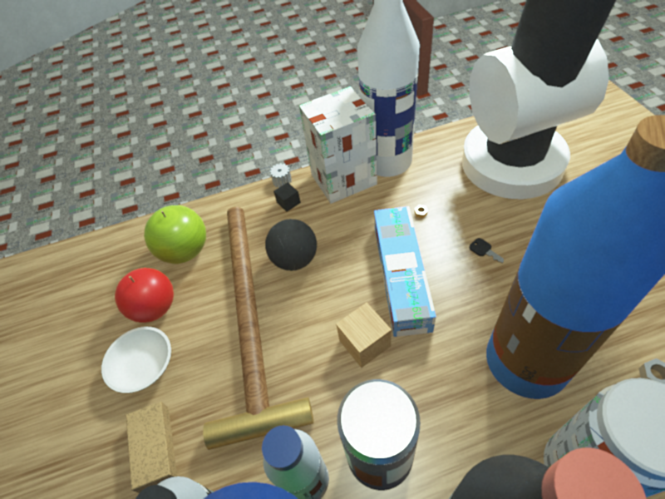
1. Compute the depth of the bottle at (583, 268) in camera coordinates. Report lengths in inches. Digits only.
11.7
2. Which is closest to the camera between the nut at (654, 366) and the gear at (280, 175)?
nut
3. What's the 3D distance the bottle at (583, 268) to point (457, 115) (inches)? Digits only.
67.6
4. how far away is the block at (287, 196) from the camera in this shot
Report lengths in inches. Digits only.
25.4
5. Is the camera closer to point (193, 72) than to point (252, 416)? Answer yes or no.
no
